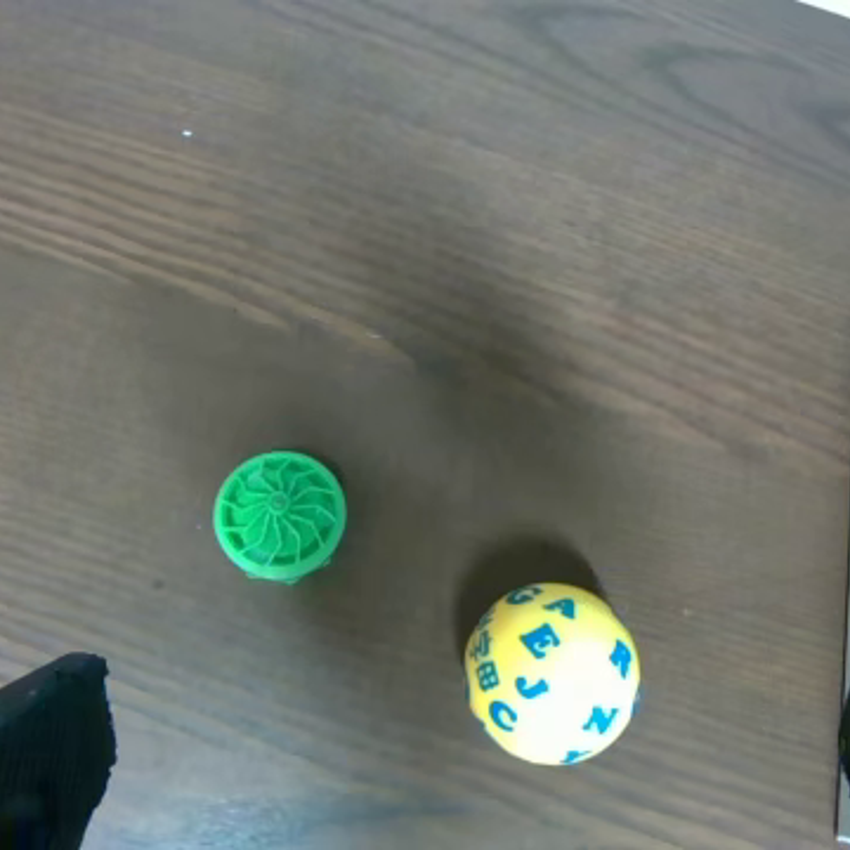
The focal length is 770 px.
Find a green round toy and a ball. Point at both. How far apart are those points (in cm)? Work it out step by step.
Green round toy: at (279, 506), depth ≈ 30.6 cm
Ball: at (551, 657), depth ≈ 26.5 cm
Difference in the image plane ≈ 11.4 cm
Depth difference = 30.6 − 26.5 = 4.1 cm
Total distance = √(difference in the image plane² + depth difference²) = √(11.4² + 4.1²) = 12.1 cm
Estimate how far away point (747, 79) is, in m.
0.48
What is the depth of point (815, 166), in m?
0.46
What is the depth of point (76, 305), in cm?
35.1
